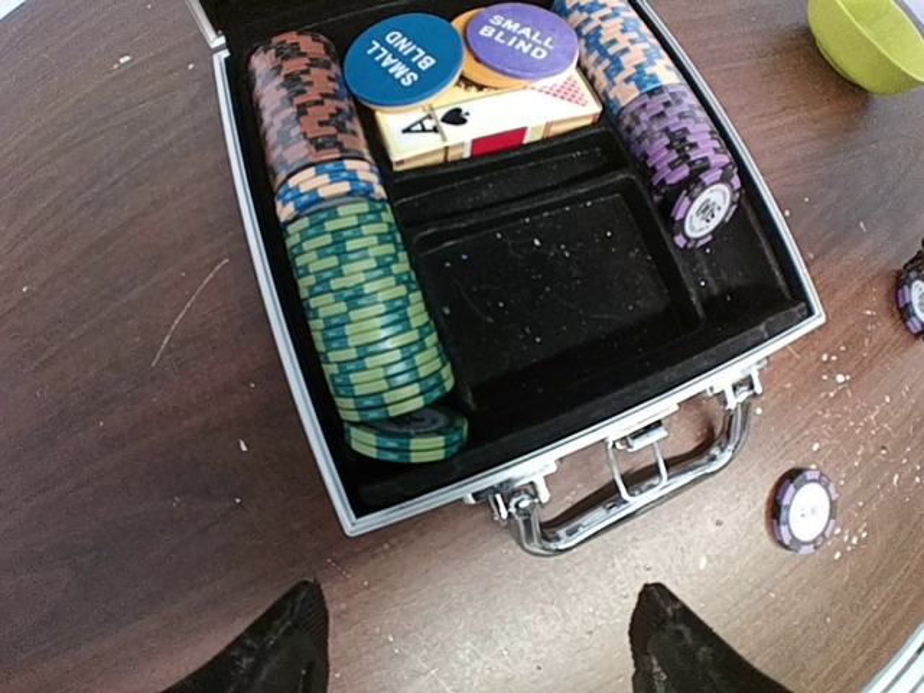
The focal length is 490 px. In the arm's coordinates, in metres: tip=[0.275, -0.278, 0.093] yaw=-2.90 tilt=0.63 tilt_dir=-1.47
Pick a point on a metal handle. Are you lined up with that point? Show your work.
Metal handle: at (517, 508)
Spot straight below the gripper: (456, 545)
Offset right in the image: about 0.019 m
Offset up in the image: about 0.017 m
Image right, in the arm's axes = (cos(yaw), sin(yaw)) = (cos(-2.90), sin(-2.90)) = (-0.971, -0.239)
Image up, in the arm's axes = (-sin(yaw), cos(yaw)) = (0.239, -0.971)
Move = offset right * image right + offset up * image up = 0.019 * (-0.971, -0.239) + 0.017 * (0.239, -0.971) = (-0.014, -0.021) m
Goal = tip + move = (0.275, -0.278) + (-0.014, -0.021) = (0.261, -0.299) m
Length of the move = sqrt((-0.014)^2 + (-0.021)^2) = 0.025 m
Lined up (within 0.02 m)? 0.025 >= 0.02, so no
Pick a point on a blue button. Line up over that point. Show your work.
Blue button: at (406, 58)
Spot straight below the gripper: (456, 545)
Offset right in the image: about -0.024 m
Offset up in the image: about 0.181 m
Image right, in the arm's axes = (cos(yaw), sin(yaw)) = (cos(-2.90), sin(-2.90)) = (-0.971, -0.239)
Image up, in the arm's axes = (-sin(yaw), cos(yaw)) = (0.239, -0.971)
Move = offset right * image right + offset up * image up = -0.024 * (-0.971, -0.239) + 0.181 * (0.239, -0.971) = (0.067, -0.170) m
Goal = tip + move = (0.275, -0.278) + (0.067, -0.170) = (0.342, -0.448) m
Length of the move = sqrt(0.067^2 + (-0.170)^2) = 0.183 m
Lined up already (within 0.02 m)? 0.183 >= 0.02, so no
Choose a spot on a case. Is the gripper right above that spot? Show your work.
Case: at (582, 325)
Spot straight below the gripper: (456, 545)
Offset right in the image: about 0.049 m
Offset up in the image: about 0.085 m
Image right, in the arm's axes = (cos(yaw), sin(yaw)) = (cos(-2.90), sin(-2.90)) = (-0.971, -0.239)
Image up, in the arm's axes = (-sin(yaw), cos(yaw)) = (0.239, -0.971)
Move = offset right * image right + offset up * image up = 0.049 * (-0.971, -0.239) + 0.085 * (0.239, -0.971) = (-0.027, -0.094) m
Goal = tip + move = (0.275, -0.278) + (-0.027, -0.094) = (0.248, -0.372) m
Length of the move = sqrt((-0.027)^2 + (-0.094)^2) = 0.098 m
Lined up (within 0.02 m)? 0.098 >= 0.02, so no
